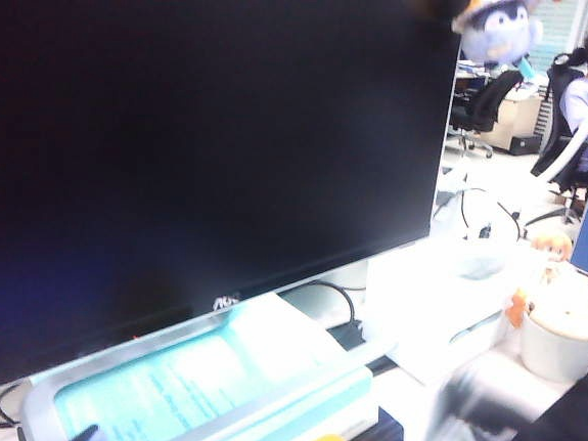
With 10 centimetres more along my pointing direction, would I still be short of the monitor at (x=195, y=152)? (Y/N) Y
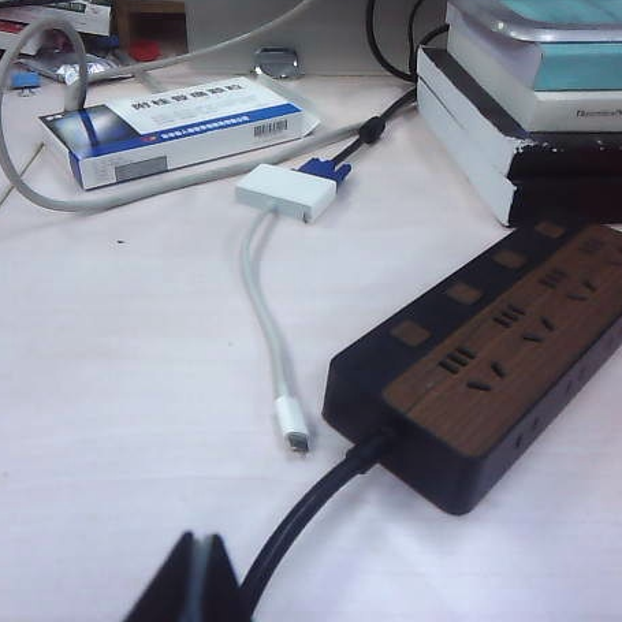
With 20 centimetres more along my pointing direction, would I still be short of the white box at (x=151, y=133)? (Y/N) Y
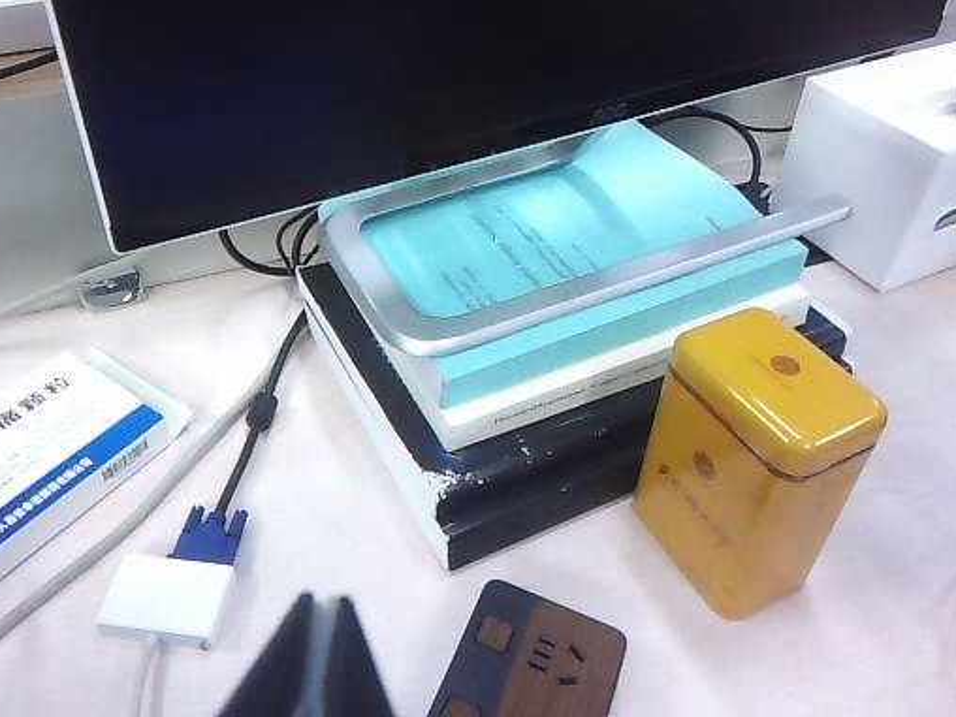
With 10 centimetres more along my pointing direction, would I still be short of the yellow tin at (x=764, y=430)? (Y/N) Y
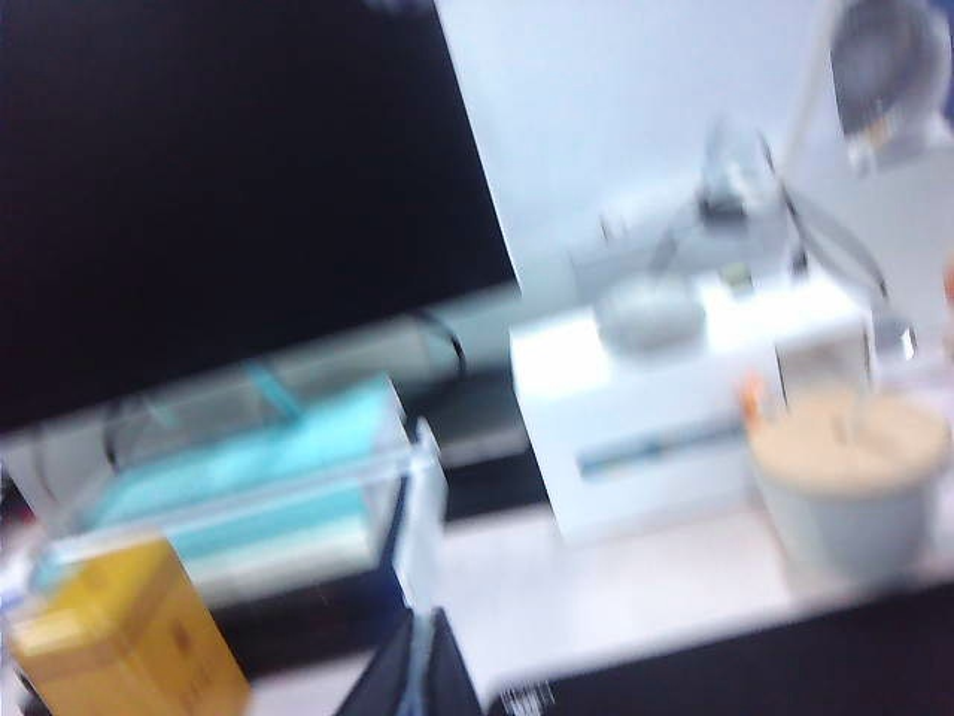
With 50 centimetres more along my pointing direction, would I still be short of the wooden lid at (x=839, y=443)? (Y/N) N
